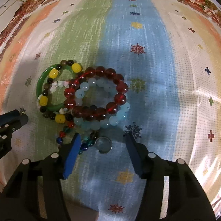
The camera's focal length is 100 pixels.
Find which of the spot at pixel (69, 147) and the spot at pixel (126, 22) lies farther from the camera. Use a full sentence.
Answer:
Of the spot at pixel (69, 147) and the spot at pixel (126, 22), the camera is farther from the spot at pixel (126, 22).
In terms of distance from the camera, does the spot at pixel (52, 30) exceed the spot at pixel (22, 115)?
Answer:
Yes
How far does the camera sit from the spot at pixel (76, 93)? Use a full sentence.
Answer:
The spot at pixel (76, 93) lies at roughly 11.9 centimeters from the camera.
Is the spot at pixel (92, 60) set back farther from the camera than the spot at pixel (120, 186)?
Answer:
Yes
